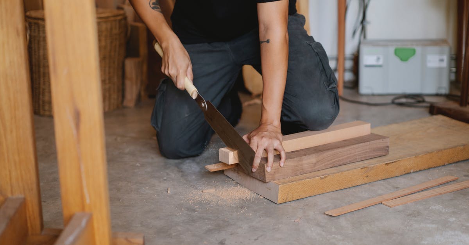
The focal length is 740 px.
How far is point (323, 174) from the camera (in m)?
2.158
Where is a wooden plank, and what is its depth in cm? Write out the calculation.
Position in the image: (309, 139)
Endpoints: (219, 158), (370, 126)
Size in the image = sqrt((370 - 219)^2 + (158 - 126)^2) = 154 px
Real size: about 47.3 cm
Distance = focal length * real size / size in the image = 740 * 47.3 / 154 = 227.3 cm
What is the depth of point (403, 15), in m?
3.459
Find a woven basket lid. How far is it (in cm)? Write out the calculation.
Position in the image: (99, 14)
Endpoints: (26, 14), (124, 13)
Size in the image = sqrt((124 - 26)^2 + (14 - 13)^2) = 98 px
Real size: about 40.5 cm
Distance = focal length * real size / size in the image = 740 * 40.5 / 98 = 305.8 cm
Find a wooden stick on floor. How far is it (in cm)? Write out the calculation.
Position in the image: (390, 195)
Endpoints: (326, 213), (457, 177)
Size in the image = sqrt((457 - 326)^2 + (213 - 177)^2) = 136 px
Real size: about 39.1 cm
Distance = focal length * real size / size in the image = 740 * 39.1 / 136 = 212.8 cm
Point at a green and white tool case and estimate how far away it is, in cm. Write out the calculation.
Position in the image: (404, 67)
Endpoints: (359, 68), (449, 66)
Size in the image = sqrt((449 - 359)^2 + (68 - 66)^2) = 90 px
Real size: about 39.7 cm
Distance = focal length * real size / size in the image = 740 * 39.7 / 90 = 326.4 cm
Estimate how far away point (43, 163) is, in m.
2.426
